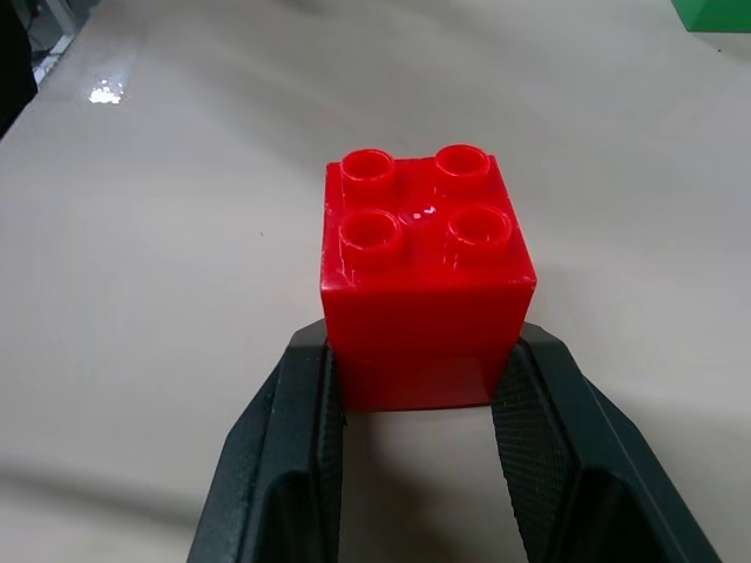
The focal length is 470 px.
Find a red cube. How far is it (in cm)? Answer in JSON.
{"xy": [428, 280], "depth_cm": 6.7}
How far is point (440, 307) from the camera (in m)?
0.069
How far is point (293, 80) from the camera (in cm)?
15.9
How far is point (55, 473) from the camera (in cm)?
8.7
